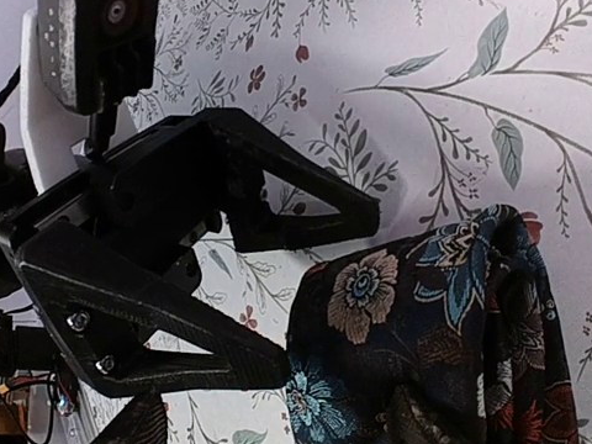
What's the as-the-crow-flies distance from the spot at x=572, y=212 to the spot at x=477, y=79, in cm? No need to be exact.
6 centimeters
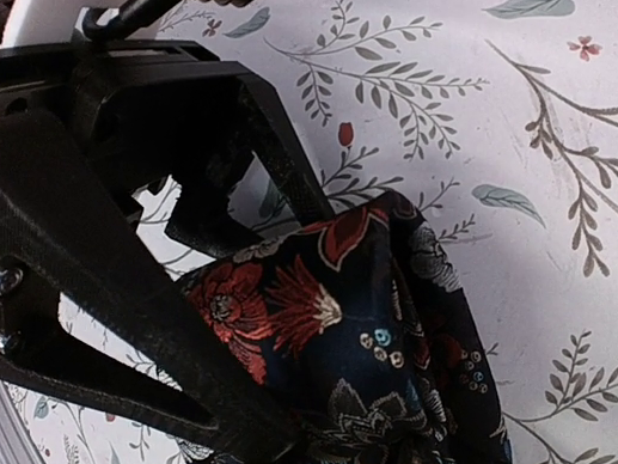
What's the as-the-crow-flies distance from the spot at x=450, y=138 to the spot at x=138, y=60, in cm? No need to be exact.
10 centimeters
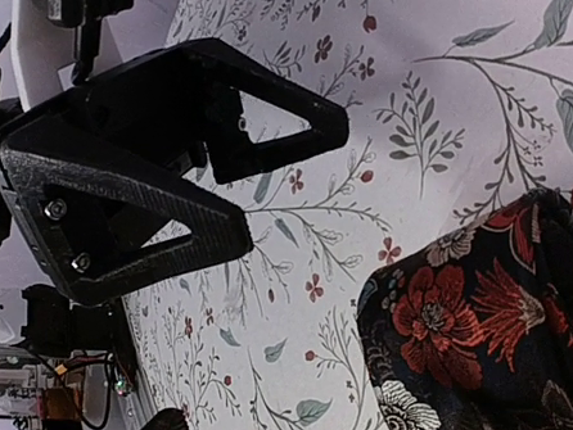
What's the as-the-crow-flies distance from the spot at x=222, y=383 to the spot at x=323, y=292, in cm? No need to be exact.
13 centimeters
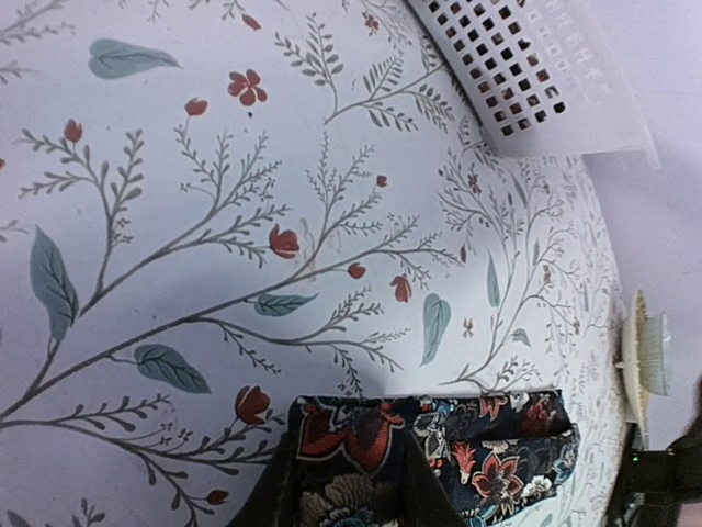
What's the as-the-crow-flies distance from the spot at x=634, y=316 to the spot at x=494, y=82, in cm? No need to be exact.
35 centimeters
